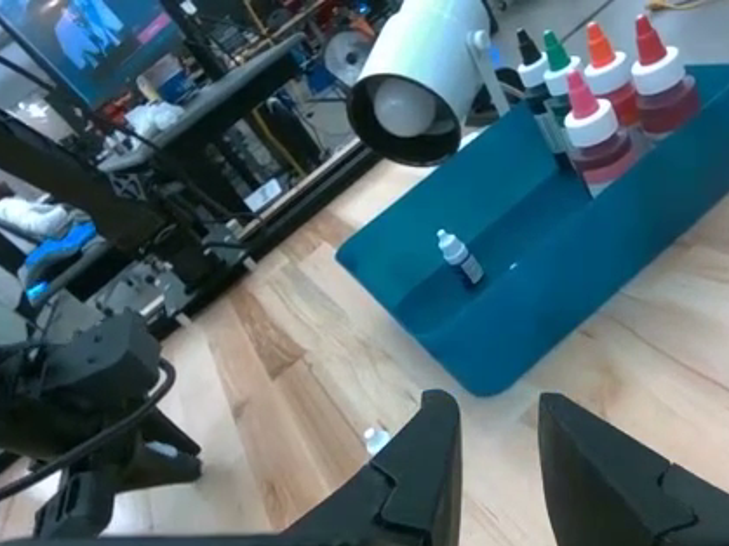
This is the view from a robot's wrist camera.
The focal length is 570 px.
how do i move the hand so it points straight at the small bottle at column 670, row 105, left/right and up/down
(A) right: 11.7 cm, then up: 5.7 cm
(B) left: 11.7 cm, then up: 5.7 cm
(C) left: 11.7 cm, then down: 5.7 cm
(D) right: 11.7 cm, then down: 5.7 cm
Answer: A
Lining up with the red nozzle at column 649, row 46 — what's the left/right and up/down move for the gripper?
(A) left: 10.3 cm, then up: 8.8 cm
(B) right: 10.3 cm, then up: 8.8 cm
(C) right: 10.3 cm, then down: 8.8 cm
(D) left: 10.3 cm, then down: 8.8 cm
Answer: B
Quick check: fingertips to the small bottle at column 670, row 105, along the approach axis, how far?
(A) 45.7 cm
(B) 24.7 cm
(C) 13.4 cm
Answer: B
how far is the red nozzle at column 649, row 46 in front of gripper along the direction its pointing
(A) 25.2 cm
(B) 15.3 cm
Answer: A
